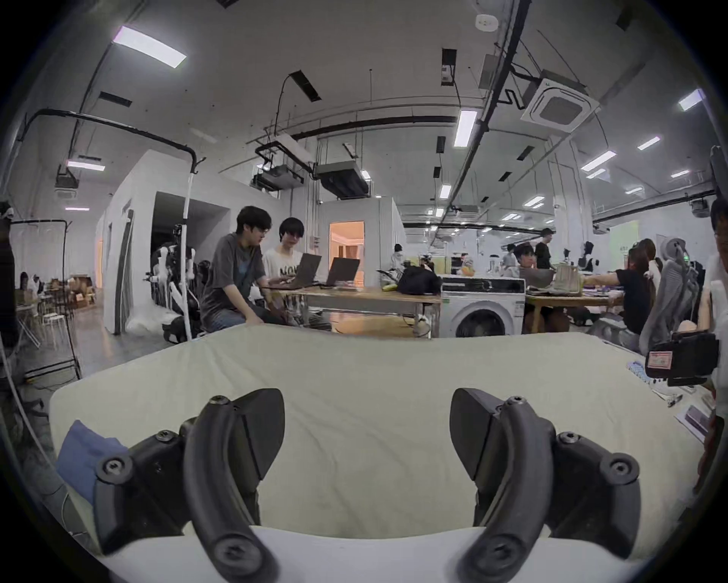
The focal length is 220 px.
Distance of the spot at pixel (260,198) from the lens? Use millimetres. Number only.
5073

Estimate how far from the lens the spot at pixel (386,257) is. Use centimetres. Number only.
628.2

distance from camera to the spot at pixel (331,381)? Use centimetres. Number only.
55.3

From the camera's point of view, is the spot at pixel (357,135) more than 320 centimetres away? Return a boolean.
True

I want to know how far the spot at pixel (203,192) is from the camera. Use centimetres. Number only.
340.8

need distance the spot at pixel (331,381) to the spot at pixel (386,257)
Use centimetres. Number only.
591.7

